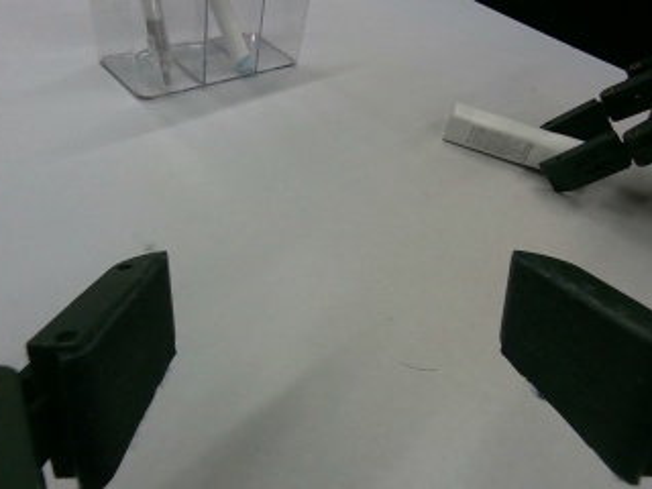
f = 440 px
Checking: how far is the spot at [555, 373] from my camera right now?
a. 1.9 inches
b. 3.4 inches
b. 3.4 inches
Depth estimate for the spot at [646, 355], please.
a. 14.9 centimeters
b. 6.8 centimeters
b. 6.8 centimeters
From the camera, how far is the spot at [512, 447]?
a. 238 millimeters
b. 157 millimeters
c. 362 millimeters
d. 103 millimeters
b. 157 millimeters
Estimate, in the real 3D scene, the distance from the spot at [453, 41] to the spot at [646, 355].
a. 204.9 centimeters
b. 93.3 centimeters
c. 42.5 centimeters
c. 42.5 centimeters
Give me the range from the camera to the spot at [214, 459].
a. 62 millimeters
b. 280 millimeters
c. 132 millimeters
c. 132 millimeters
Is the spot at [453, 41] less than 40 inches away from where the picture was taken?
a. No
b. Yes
b. Yes
